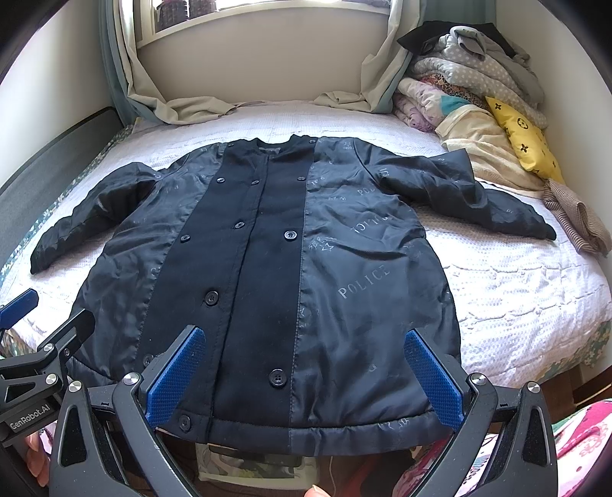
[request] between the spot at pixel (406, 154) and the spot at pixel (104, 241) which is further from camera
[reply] spot at pixel (406, 154)
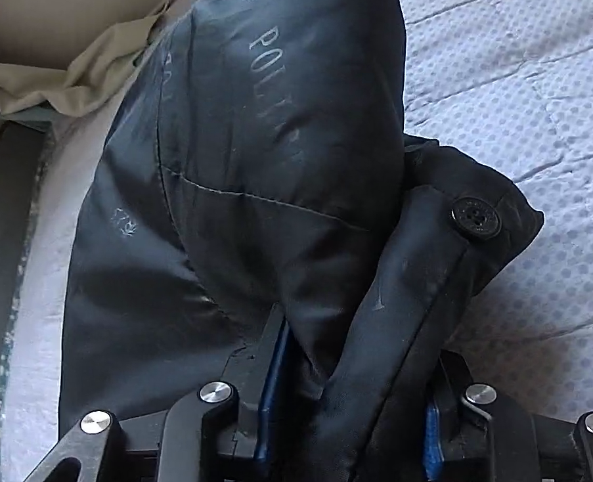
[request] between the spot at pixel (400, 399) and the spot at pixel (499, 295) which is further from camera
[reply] spot at pixel (499, 295)
